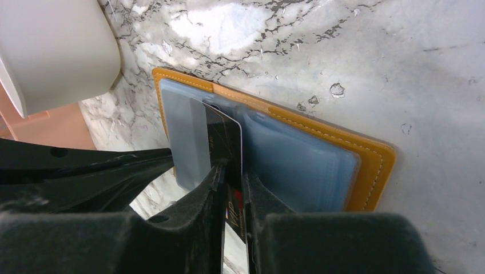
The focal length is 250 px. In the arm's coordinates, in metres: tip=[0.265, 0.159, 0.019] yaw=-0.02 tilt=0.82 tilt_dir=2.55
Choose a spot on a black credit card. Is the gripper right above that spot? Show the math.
Black credit card: at (226, 137)
Spot straight below the gripper: (247, 162)
Error right in the picture: about -0.004 m
Error up in the picture: about 0.021 m
Picture right, in the arm's axes = (cos(yaw), sin(yaw)) = (cos(-0.02), sin(-0.02)) = (1.000, -0.020)
Picture up, in the arm's axes = (-sin(yaw), cos(yaw)) = (0.020, 1.000)
Move = error right * picture right + error up * picture up = -0.004 * (1.000, -0.020) + 0.021 * (0.020, 1.000) = (-0.004, 0.021) m
Target = tip + move = (0.265, 0.159) + (-0.004, 0.021) = (0.261, 0.180) m
Length of the move = sqrt((-0.004)^2 + 0.021^2) = 0.021 m
Lined up (within 0.02 m)? 0.021 >= 0.02, so no
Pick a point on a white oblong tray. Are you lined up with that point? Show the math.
White oblong tray: at (51, 45)
Spot straight below the gripper: (247, 162)
Error right in the picture: about -0.142 m
Error up in the picture: about 0.065 m
Picture right, in the arm's axes = (cos(yaw), sin(yaw)) = (cos(-0.02), sin(-0.02)) = (1.000, -0.020)
Picture up, in the arm's axes = (-sin(yaw), cos(yaw)) = (0.020, 1.000)
Move = error right * picture right + error up * picture up = -0.142 * (1.000, -0.020) + 0.065 * (0.020, 1.000) = (-0.141, 0.068) m
Target = tip + move = (0.265, 0.159) + (-0.141, 0.068) = (0.124, 0.227) m
Length of the move = sqrt((-0.141)^2 + 0.068^2) = 0.157 m
Lined up (within 0.02 m)? 0.157 >= 0.02, so no
